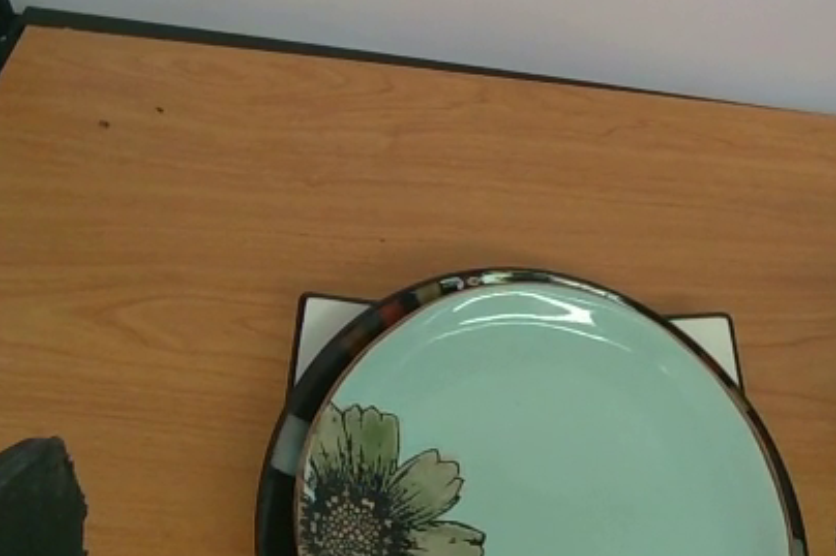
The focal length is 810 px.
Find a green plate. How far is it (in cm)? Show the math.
Pixel: (543, 501)
Opposite edges: (299, 484), (783, 484)
Size in pixels = 783 − 299 = 484 px
Physical size ≈ 19.8 cm
Depth = focal length × physical size / size in pixels = 810 × 19.8 / 484 = 33.1 cm
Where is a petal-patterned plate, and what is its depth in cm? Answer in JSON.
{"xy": [385, 521], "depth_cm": 32.0}
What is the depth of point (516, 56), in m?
0.551
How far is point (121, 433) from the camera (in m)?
0.358
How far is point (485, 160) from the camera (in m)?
0.487
